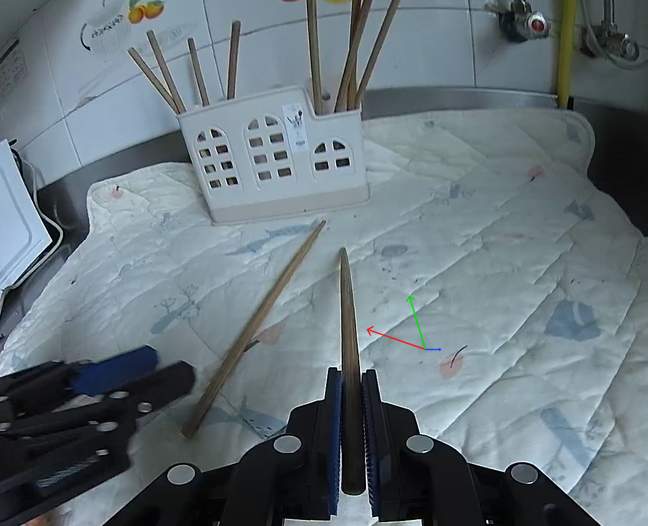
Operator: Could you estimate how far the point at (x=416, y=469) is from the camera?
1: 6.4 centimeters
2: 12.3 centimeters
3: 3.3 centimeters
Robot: 1: 6.4 centimeters
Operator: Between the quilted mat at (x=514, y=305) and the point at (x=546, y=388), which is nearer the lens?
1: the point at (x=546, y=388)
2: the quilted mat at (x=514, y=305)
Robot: 1: the point at (x=546, y=388)
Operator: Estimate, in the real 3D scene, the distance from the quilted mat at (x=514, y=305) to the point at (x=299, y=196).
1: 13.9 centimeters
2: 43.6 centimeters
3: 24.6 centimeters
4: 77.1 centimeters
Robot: 3: 24.6 centimeters
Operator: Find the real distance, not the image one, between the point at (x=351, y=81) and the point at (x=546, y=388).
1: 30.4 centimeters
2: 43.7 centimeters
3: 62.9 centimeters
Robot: 1: 30.4 centimeters
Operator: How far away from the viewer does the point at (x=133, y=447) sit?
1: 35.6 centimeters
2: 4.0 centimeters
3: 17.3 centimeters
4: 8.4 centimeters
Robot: 3: 17.3 centimeters
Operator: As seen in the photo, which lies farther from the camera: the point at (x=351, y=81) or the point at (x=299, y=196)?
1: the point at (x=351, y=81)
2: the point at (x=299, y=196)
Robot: 2: the point at (x=299, y=196)
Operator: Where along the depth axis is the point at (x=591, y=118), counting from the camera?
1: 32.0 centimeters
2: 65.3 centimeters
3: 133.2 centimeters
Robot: 1: 32.0 centimeters
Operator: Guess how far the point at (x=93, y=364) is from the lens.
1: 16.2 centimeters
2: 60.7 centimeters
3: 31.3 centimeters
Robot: 1: 16.2 centimeters
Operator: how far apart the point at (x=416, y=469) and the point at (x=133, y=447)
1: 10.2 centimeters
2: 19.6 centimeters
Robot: 2: 19.6 centimeters
